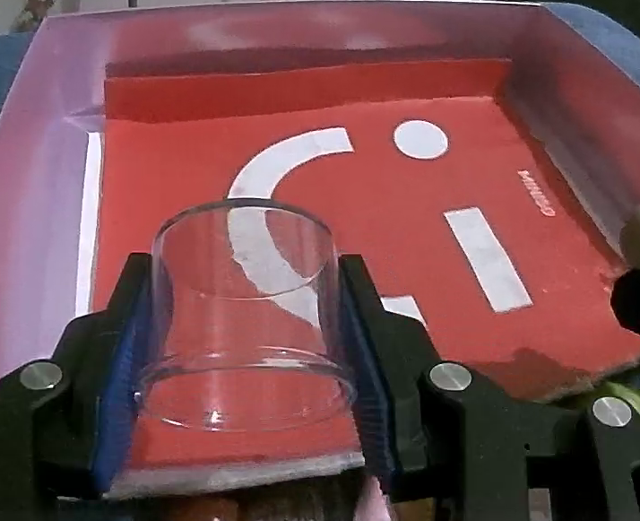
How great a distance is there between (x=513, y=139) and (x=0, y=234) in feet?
0.931

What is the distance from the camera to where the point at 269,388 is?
11.2 cm

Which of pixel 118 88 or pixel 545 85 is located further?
pixel 545 85

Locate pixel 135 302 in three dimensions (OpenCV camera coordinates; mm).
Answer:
(-32, 8, 95)

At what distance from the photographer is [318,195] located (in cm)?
28.0

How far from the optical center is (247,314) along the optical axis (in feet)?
0.288

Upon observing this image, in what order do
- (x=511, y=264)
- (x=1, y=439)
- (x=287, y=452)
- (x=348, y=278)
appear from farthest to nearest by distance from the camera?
(x=511, y=264), (x=287, y=452), (x=348, y=278), (x=1, y=439)

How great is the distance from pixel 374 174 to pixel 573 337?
0.136 metres

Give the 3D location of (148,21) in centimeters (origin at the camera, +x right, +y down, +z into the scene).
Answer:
(-9.0, -12.5, 26.2)

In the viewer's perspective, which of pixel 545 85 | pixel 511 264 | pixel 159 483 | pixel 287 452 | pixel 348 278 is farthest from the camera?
pixel 545 85

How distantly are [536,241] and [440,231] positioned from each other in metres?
0.053

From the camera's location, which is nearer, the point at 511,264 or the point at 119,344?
the point at 119,344

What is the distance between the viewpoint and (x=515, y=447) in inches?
2.77

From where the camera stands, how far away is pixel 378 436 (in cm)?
8.3

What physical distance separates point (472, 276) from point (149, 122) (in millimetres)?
193

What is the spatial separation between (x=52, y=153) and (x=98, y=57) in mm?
61

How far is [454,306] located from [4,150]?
0.201 metres

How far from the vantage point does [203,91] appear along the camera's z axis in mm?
292

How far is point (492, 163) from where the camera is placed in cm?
30.8

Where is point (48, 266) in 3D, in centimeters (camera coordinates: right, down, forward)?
(-11.8, 0.7, 22.4)

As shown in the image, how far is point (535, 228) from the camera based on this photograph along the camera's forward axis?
0.280 metres

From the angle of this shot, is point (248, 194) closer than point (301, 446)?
No

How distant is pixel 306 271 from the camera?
98 millimetres
